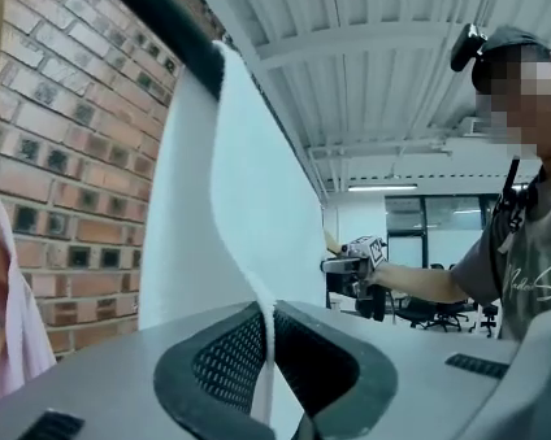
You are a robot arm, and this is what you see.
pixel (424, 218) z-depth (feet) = 12.4
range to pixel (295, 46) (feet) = 3.7
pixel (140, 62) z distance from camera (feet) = 1.3
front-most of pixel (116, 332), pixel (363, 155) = pixel (116, 332)
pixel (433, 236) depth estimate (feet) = 12.2
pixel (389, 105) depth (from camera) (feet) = 5.9
